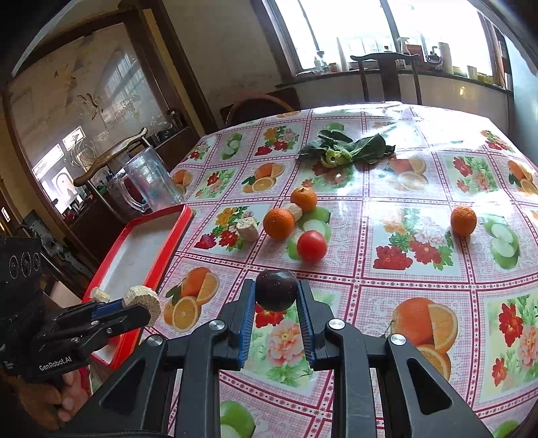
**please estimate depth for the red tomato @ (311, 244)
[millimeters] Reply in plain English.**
The distance from the camera to the red tomato @ (311, 244) is 199 mm.

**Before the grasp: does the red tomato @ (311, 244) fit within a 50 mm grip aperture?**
yes

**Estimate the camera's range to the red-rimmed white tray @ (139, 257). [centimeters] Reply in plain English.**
Measured from the camera, the red-rimmed white tray @ (139, 257) is 33.2 cm away.

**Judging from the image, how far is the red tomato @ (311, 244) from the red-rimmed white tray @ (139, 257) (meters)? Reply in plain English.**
Taking depth into account, the red tomato @ (311, 244) and the red-rimmed white tray @ (139, 257) are 0.325 m apart.

